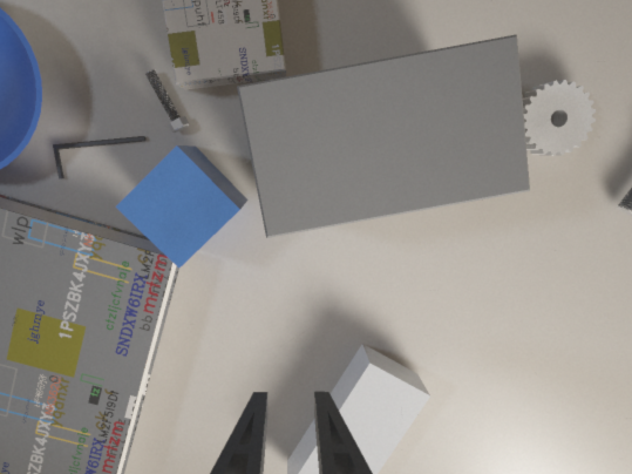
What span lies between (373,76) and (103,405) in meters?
0.224

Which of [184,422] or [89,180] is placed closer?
[89,180]

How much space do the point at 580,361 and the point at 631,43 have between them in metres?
0.189

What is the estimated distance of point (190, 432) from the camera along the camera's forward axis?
10.89 inches

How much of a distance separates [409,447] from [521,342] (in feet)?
0.321

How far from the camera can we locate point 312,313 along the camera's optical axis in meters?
0.266

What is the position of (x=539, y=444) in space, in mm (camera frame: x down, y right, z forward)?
(134, 145, 293)

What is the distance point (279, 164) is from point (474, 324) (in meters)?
0.175

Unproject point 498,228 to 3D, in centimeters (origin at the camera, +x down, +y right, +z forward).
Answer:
(-0.5, 10.8, 26.3)

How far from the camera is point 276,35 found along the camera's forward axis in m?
0.212

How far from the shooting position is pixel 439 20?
238 millimetres

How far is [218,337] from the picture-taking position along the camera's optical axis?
10.44 inches

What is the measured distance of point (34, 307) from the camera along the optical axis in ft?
0.749

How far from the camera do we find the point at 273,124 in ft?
0.536

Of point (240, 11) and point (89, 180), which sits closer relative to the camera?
point (240, 11)

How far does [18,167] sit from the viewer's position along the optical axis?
23.8 centimetres
